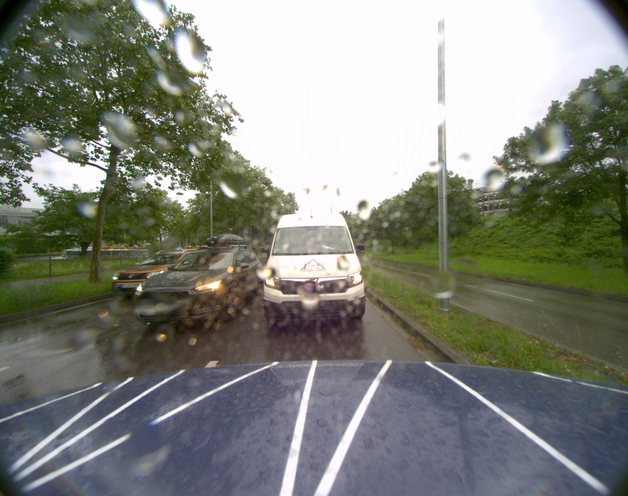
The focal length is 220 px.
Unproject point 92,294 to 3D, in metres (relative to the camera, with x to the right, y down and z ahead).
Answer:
(-8.02, 1.57, 7.95)

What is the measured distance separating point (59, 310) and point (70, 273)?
13.5 metres

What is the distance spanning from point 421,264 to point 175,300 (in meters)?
20.7

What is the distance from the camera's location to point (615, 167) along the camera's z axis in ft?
30.1

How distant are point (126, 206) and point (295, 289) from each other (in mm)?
12336

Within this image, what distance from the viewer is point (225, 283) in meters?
4.87

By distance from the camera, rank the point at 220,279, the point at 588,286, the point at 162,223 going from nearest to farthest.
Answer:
the point at 220,279, the point at 588,286, the point at 162,223

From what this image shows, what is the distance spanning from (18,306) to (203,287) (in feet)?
18.6

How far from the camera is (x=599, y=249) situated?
13968 mm

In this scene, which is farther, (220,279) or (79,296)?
(79,296)

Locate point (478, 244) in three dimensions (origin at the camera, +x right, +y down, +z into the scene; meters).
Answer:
(19.91, -0.67, 26.83)

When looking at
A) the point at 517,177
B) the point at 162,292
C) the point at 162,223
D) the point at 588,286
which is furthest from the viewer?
the point at 162,223

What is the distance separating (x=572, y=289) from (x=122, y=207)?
67.7ft

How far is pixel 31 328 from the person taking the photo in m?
5.93

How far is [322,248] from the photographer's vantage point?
240 inches

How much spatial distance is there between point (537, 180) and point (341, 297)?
477 inches

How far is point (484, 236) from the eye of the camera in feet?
89.5

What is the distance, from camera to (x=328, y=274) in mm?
4018

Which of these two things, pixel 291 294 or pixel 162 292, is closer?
pixel 291 294

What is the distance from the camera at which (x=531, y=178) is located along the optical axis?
10.3 metres

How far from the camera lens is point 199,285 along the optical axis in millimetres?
4485

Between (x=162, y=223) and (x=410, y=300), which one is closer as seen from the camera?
(x=410, y=300)

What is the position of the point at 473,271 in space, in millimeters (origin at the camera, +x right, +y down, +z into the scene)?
(10151, 1336, 14116)
